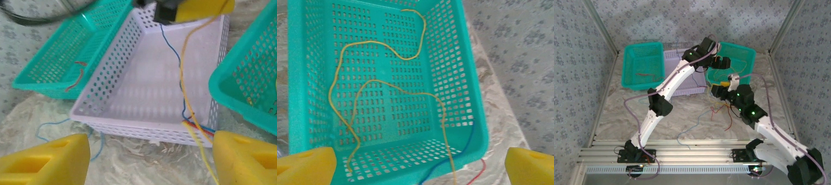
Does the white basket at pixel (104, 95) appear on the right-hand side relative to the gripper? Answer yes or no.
No
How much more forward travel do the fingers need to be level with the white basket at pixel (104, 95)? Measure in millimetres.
313 mm
